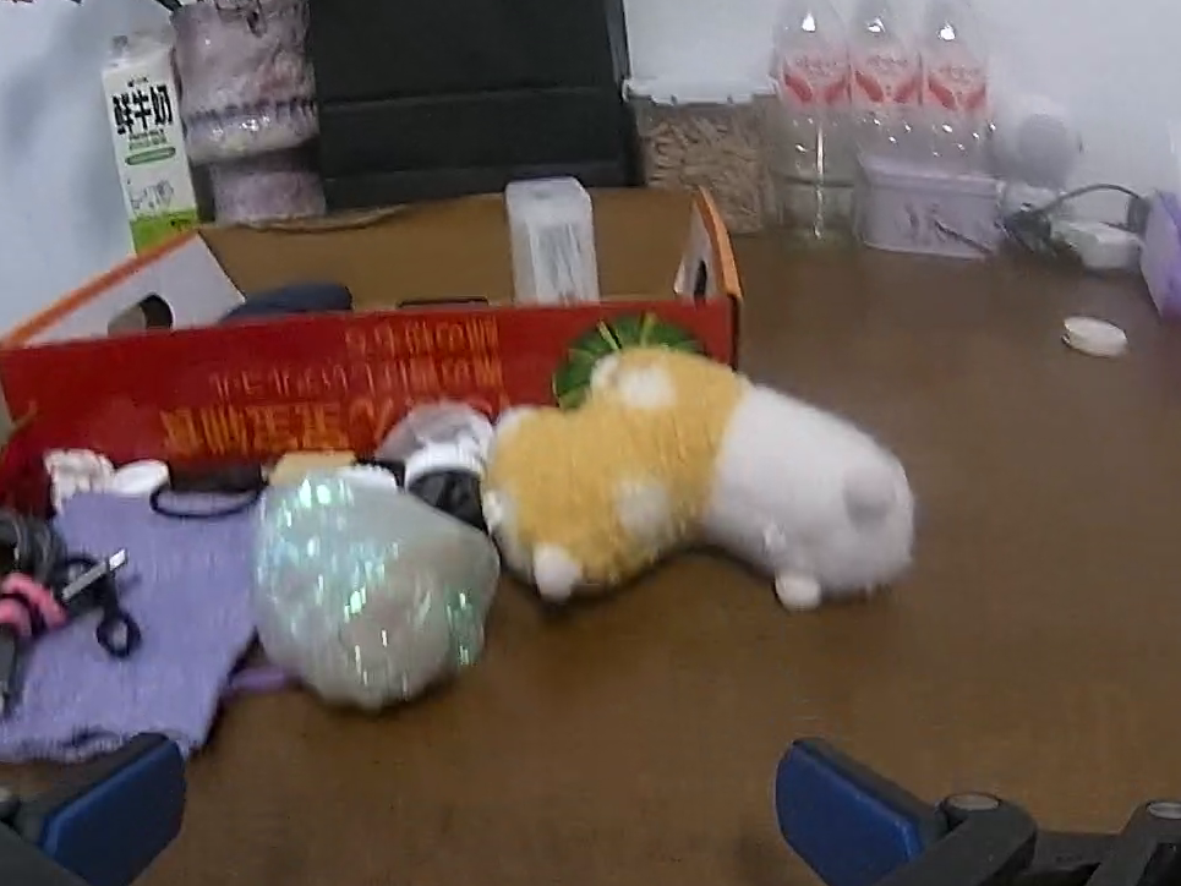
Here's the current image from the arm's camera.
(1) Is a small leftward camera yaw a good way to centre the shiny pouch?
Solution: Yes.
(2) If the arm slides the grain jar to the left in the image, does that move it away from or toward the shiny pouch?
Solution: Toward.
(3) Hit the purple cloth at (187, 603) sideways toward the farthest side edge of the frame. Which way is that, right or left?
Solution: Right.
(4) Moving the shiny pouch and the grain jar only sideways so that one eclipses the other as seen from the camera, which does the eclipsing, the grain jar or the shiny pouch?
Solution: The shiny pouch.
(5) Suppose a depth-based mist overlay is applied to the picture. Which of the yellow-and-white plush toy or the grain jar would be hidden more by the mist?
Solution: The grain jar.
